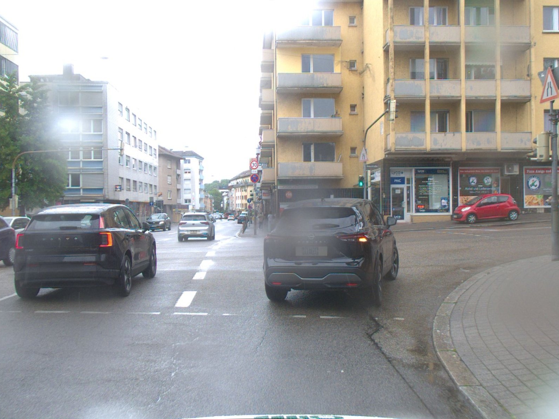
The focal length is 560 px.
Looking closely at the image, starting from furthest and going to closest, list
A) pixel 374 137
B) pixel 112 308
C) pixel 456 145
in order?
pixel 374 137
pixel 456 145
pixel 112 308

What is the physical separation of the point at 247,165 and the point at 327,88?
24.4ft

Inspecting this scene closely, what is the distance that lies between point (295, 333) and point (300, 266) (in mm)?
909

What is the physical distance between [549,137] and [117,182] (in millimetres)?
57477

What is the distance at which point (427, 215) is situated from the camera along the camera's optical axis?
3407 centimetres

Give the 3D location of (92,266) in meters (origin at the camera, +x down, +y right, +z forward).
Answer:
(0.84, -2.89, 8.67)

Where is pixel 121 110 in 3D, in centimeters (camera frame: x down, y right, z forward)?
(-1144, -1912, 6766)

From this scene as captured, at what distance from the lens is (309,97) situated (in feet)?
130

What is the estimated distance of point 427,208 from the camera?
34.6 metres

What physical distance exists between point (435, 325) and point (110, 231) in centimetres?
505

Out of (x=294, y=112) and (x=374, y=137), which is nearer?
(x=374, y=137)

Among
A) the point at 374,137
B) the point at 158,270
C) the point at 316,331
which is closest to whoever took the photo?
the point at 316,331

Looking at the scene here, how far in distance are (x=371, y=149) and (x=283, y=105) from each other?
684 centimetres

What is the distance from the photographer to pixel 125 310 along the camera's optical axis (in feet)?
27.4

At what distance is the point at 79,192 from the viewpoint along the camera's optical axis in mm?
60638

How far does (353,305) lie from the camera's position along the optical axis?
800cm

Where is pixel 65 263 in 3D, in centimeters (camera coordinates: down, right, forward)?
(77, -323, 848)

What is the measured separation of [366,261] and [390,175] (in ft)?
87.4

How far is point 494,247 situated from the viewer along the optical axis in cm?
1654

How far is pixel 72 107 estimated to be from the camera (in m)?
60.5

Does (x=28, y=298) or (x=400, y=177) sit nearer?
(x=28, y=298)

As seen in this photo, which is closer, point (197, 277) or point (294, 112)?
point (197, 277)

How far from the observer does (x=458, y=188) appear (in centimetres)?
3418
